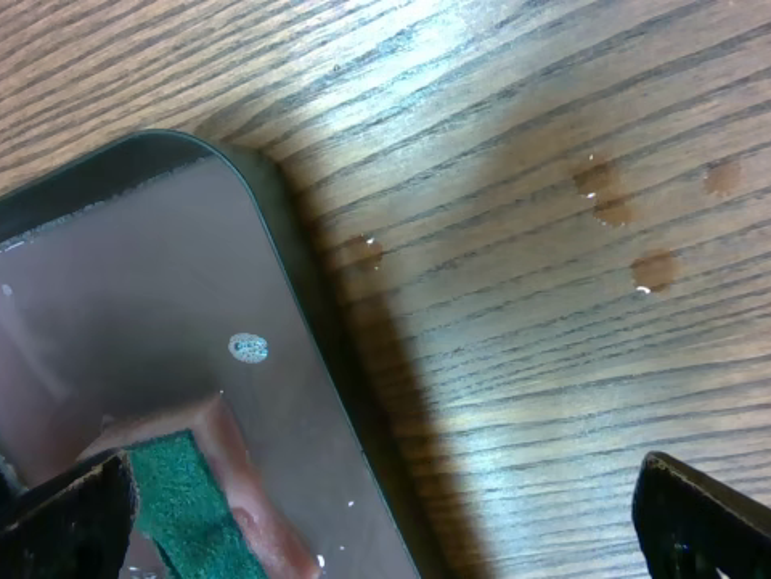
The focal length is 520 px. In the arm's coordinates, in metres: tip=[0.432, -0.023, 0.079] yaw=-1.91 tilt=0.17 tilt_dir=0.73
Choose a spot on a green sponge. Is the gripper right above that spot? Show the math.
Green sponge: at (185, 520)
Going straight down, the gripper lands at: (420, 307)
Offset right in the picture ≈ -0.084 m
Offset up in the picture ≈ -0.084 m
Picture right, in the arm's axes = (cos(yaw), sin(yaw)) = (cos(-1.91), sin(-1.91)) = (-0.333, -0.943)
Picture up, in the arm's axes = (-sin(yaw), cos(yaw)) = (0.943, -0.333)
Move = offset right × picture right + offset up × picture up = -0.084 × (-0.333, -0.943) + (-0.084) × (0.943, -0.333) = (-0.051, 0.107) m
New position = tip + move = (0.432, -0.023) + (-0.051, 0.107) = (0.381, 0.084) m
Length of the move = √((-0.051)² + 0.107²) = 0.119 m
Lined up (within 0.02 m)? 0.119 ≥ 0.02, so no
